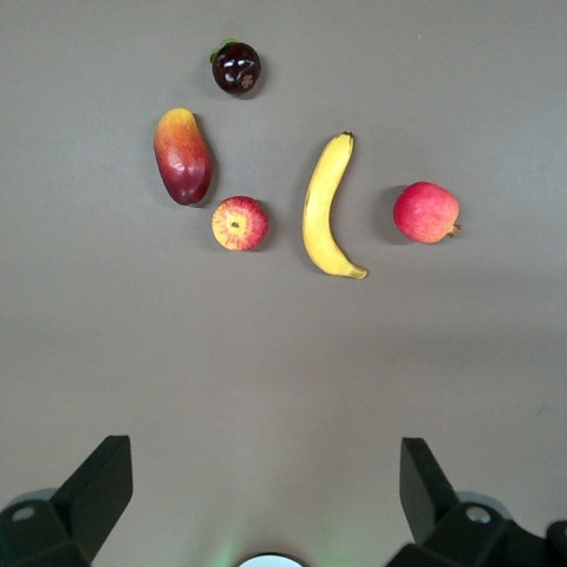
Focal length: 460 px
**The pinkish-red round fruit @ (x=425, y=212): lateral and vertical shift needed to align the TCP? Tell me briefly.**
Just 0.168 m right and 0.120 m up.

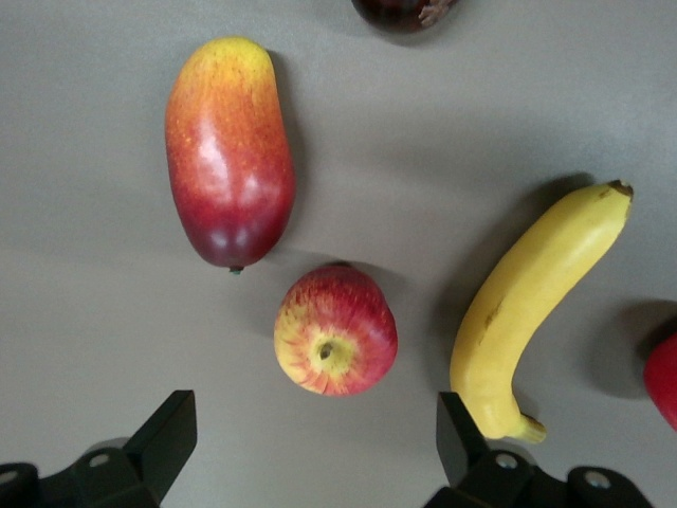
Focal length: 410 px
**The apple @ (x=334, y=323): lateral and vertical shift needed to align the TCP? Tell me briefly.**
Just 0.006 m right and 0.023 m up.

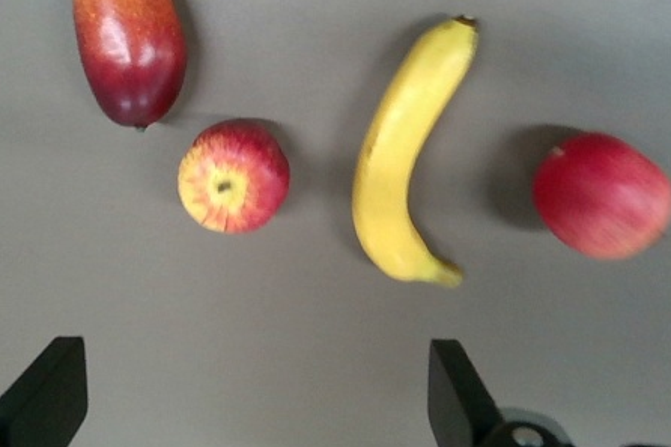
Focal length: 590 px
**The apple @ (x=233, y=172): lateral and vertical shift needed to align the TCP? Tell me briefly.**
Just 0.027 m left and 0.031 m up.

